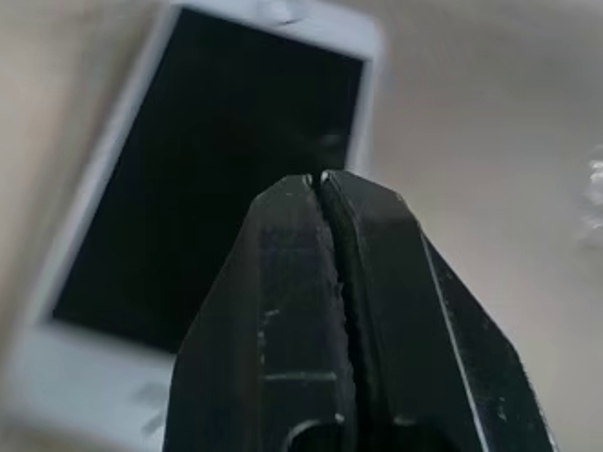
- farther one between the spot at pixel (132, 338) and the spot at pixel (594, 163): The spot at pixel (594, 163).
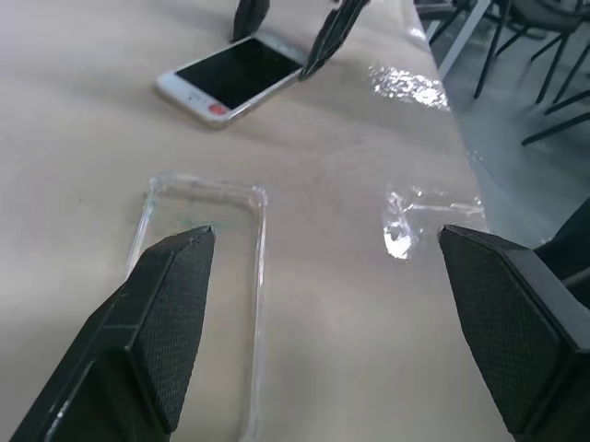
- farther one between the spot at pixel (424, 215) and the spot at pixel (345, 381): The spot at pixel (424, 215).
